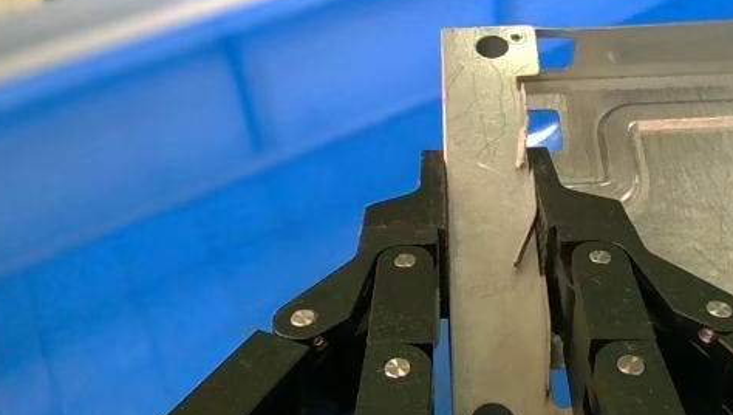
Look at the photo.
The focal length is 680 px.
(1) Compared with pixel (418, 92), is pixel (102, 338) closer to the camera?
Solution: yes
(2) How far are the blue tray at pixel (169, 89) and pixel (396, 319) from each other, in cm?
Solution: 16 cm
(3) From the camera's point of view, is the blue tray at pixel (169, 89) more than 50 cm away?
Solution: no
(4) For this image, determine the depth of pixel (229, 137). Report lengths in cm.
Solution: 26 cm
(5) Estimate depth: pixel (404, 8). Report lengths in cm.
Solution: 26 cm
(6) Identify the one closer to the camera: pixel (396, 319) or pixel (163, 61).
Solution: pixel (396, 319)
